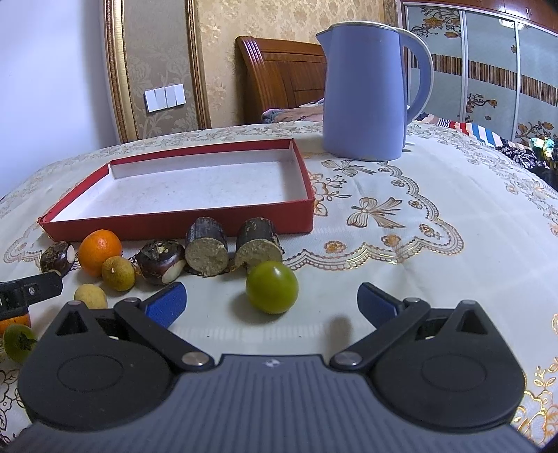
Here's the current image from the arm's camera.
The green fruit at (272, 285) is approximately 33 millimeters in width.
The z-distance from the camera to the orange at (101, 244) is 183 millimeters.
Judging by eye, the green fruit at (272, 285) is 151 millimeters from the camera.
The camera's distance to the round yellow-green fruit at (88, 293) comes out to 148 millimeters.
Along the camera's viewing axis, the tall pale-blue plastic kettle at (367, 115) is 356 millimeters out.
